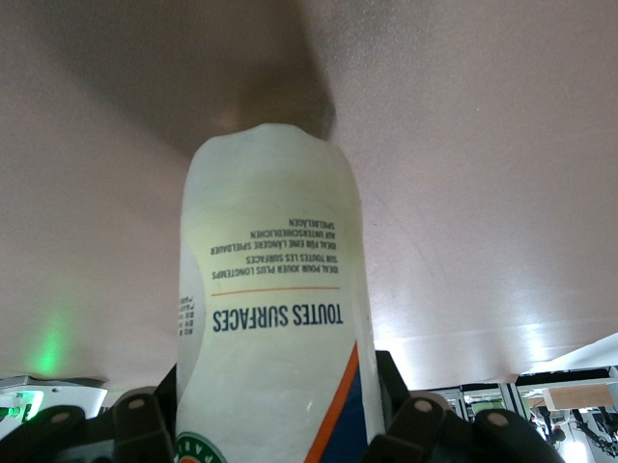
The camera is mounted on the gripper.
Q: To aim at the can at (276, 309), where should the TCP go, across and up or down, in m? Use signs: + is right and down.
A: 0.000, -0.045
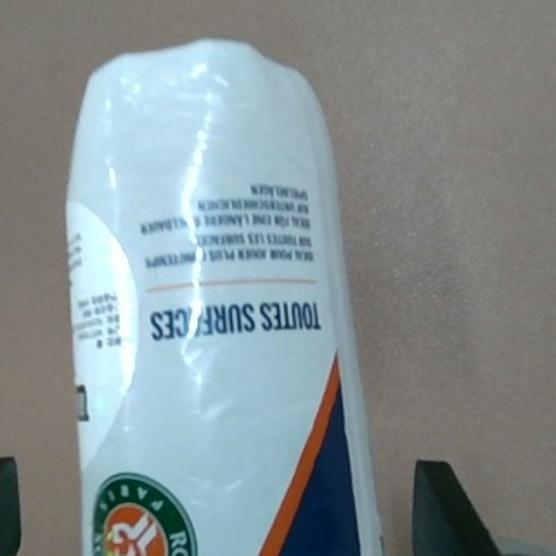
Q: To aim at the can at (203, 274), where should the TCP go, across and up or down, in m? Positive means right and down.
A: -0.002, -0.057
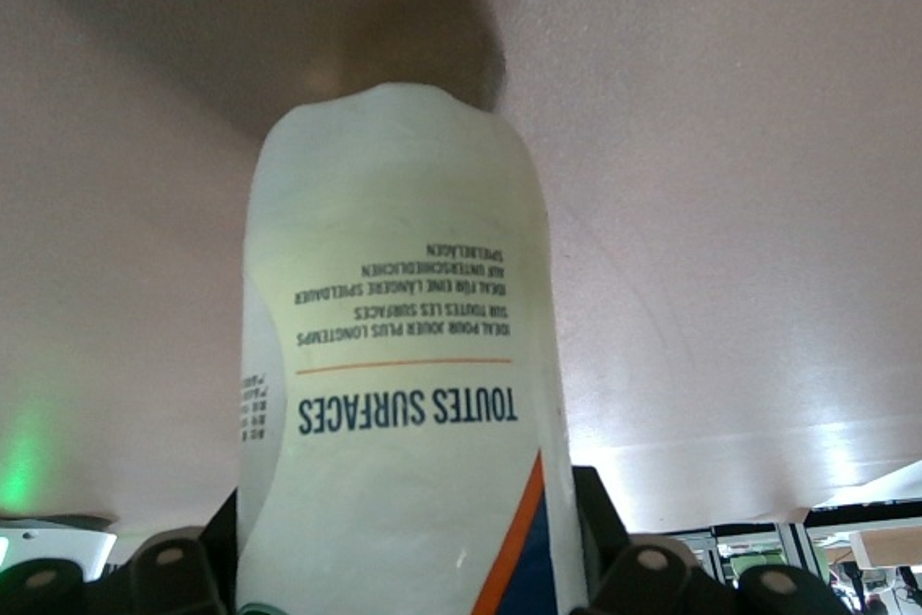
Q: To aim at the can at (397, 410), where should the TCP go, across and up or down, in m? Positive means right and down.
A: -0.002, -0.042
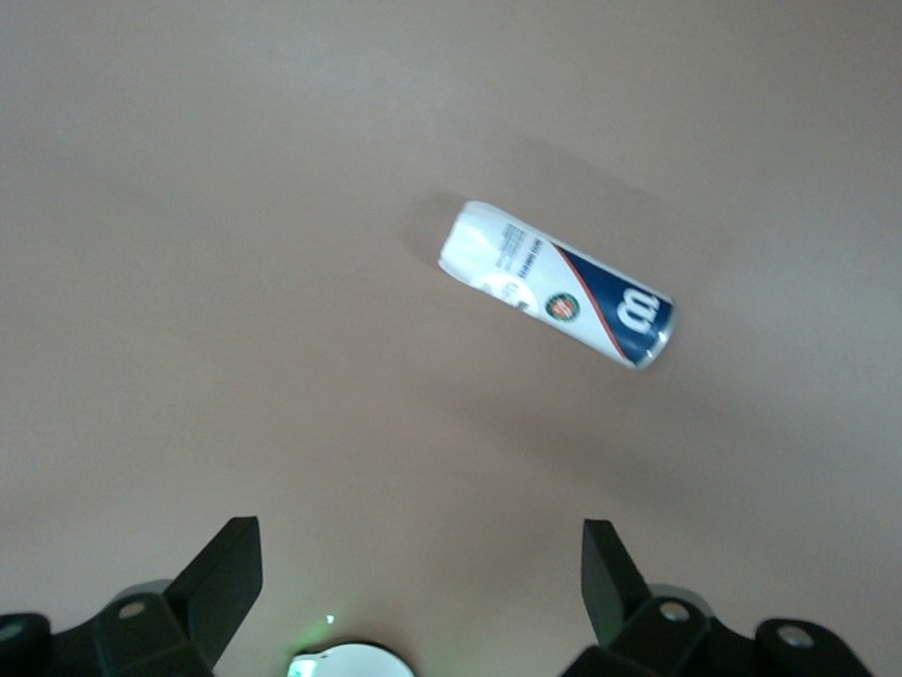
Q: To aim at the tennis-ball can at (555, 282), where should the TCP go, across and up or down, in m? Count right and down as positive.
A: 0.098, -0.088
